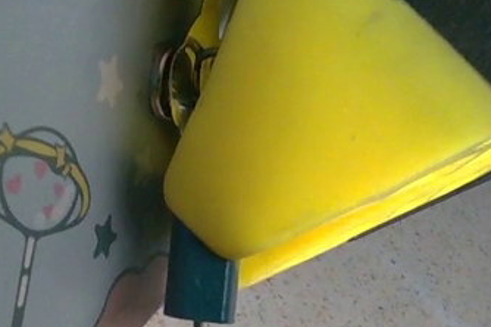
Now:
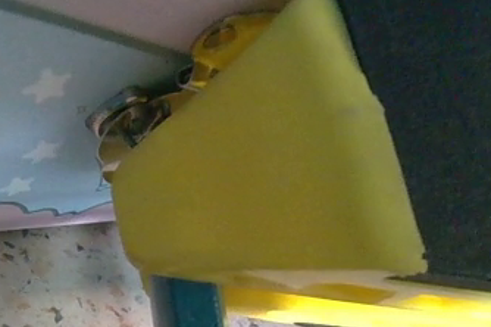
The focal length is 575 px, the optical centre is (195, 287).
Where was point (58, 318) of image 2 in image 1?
out of view
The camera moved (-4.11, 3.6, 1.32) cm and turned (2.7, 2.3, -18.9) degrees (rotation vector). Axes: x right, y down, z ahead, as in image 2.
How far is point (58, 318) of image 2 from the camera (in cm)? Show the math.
In image 1: out of view, so can't triangulate
Depth ≈ 12.5 cm
